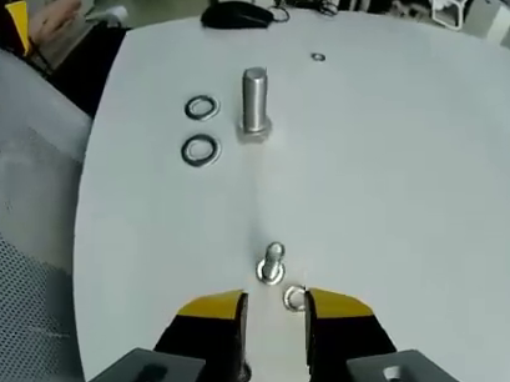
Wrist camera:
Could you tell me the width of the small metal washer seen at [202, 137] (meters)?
The small metal washer seen at [202, 137] measures 0.035 meters across.

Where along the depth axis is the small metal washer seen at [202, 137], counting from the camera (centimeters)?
The range from the camera to the small metal washer seen at [202, 137] is 23.5 centimeters.

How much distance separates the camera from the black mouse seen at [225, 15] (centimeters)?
In this image, the depth of the black mouse seen at [225, 15] is roughly 34.1 centimeters.

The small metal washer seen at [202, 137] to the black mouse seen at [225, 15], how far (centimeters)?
The distance separating the small metal washer seen at [202, 137] and the black mouse seen at [225, 15] is roughly 23.1 centimeters.

